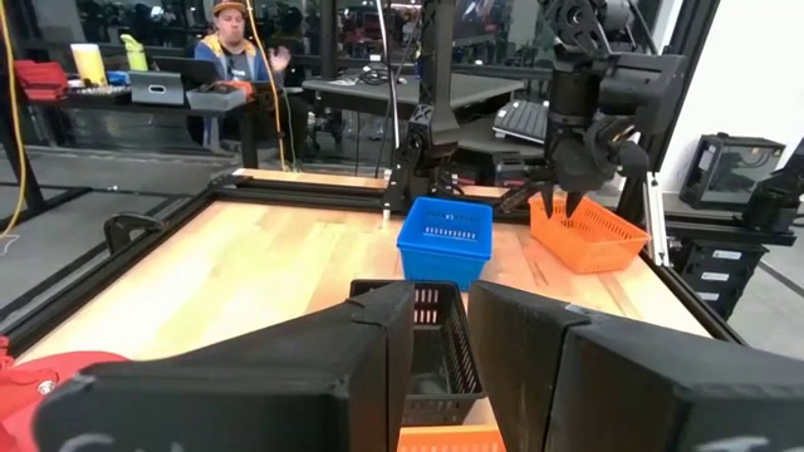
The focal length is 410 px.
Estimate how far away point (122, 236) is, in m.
0.61
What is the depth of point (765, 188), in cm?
71.1
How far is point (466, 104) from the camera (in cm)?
117.7
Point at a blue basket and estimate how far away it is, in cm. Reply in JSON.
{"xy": [445, 236], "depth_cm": 65.6}
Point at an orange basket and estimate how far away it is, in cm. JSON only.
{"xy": [609, 244], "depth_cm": 58.6}
